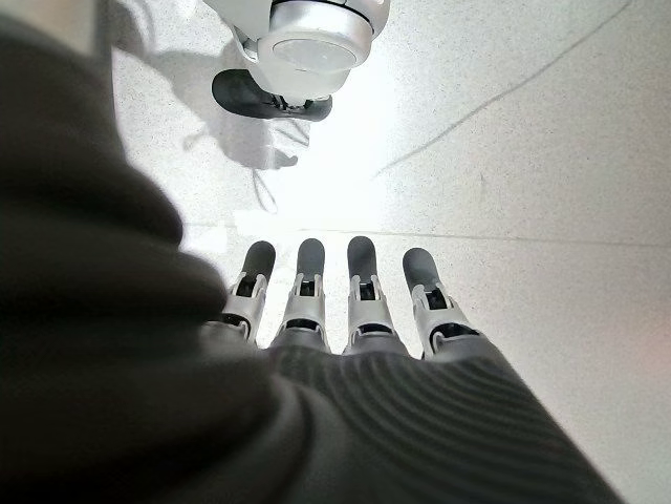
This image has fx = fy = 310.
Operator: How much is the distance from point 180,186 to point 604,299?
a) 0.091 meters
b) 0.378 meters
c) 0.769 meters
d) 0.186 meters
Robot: c
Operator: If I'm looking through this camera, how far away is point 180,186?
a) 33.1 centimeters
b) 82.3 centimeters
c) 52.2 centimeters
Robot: c
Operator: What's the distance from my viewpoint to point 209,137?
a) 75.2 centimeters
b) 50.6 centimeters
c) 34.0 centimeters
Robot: b
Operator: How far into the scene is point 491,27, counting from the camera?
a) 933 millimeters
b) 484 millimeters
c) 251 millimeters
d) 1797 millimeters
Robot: b
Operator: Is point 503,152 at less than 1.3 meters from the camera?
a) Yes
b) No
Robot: a
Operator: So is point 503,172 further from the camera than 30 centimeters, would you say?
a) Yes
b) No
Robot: a
